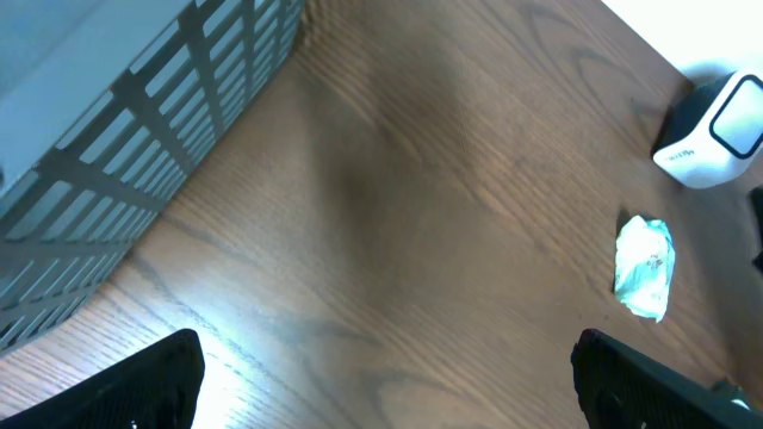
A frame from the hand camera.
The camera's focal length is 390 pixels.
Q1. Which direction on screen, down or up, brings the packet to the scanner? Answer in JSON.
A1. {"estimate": "up"}

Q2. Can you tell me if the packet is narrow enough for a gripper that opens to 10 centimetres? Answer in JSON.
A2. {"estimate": true}

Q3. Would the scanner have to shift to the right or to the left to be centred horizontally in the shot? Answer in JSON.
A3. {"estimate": "left"}

